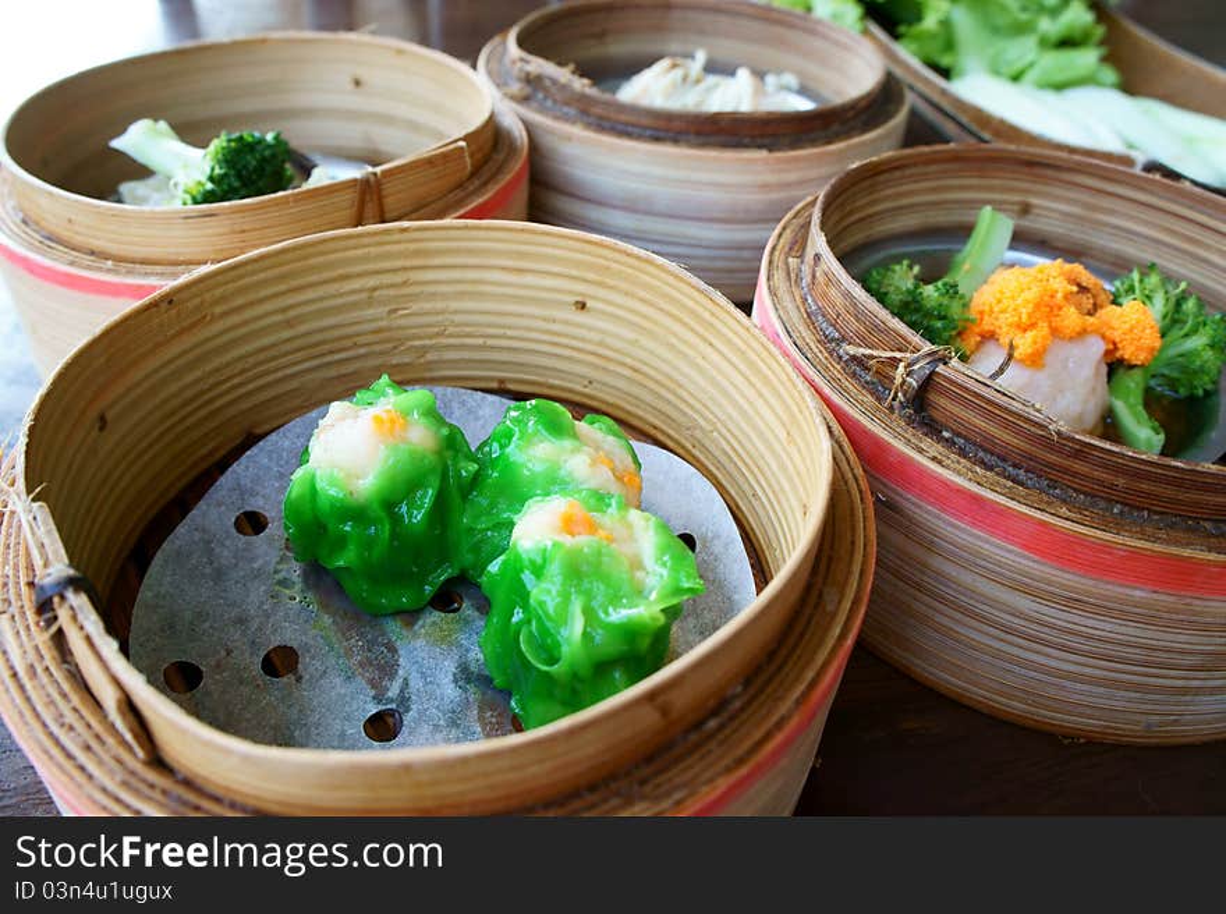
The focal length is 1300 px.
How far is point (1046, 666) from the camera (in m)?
0.234
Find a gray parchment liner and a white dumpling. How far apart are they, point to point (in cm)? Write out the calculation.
Gray parchment liner: at (355, 647), depth ≈ 22.6 cm
White dumpling: at (1056, 379), depth ≈ 25.6 cm
Difference across the image ≈ 14.1 cm
Depth difference = 25.6 - 22.6 = 3.0 cm
Straight-line distance = √(difference across the image² + depth difference²) = √(14.1² + 3.0²) = 14.4 cm
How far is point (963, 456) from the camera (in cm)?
22.5
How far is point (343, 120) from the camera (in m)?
0.337
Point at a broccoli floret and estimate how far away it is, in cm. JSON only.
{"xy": [211, 162], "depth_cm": 28.0}
